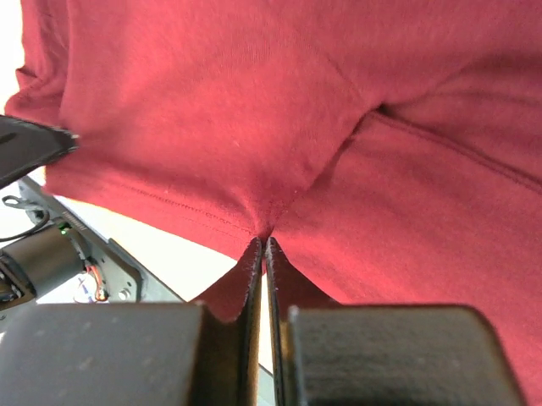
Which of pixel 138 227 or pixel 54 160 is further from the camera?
pixel 138 227

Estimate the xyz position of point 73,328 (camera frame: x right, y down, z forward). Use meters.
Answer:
(-0.020, 0.013, 0.033)

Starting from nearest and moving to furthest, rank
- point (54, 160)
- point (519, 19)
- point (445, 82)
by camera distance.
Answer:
point (519, 19) < point (445, 82) < point (54, 160)

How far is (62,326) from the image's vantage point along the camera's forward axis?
33 millimetres

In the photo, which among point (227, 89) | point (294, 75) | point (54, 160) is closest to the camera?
point (294, 75)

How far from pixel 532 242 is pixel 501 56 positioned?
0.071m

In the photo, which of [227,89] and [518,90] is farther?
[227,89]

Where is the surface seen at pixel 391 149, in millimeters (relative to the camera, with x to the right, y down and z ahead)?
(54, -23, 143)

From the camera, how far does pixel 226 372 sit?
4.8 cm

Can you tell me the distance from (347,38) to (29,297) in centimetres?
34.4

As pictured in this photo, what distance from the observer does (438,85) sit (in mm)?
124

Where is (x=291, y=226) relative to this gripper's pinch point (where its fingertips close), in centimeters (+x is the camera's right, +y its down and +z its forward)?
(1.5, -0.7, 3.4)

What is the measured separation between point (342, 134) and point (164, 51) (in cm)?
10.6

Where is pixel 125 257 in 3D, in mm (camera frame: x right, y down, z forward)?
(-143, 57, 331)

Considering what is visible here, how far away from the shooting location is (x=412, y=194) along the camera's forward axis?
0.146 m

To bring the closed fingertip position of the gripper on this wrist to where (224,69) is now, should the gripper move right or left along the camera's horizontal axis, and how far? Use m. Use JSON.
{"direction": "left", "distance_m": 0.020}

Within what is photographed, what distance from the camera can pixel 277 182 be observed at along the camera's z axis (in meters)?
0.178

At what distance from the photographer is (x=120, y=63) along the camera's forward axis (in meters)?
0.196

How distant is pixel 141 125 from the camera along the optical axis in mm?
207

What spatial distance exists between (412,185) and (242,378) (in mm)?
115

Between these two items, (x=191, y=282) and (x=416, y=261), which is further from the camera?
(x=191, y=282)

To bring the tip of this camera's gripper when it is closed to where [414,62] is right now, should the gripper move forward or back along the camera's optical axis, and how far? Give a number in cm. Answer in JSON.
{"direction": "back", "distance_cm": 2.6}

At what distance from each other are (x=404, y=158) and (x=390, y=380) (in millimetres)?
127

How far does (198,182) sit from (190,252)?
8.3 centimetres

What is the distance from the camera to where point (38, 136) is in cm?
21.0

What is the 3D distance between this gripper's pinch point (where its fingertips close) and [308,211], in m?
0.040

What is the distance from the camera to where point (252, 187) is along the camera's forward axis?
0.185 m
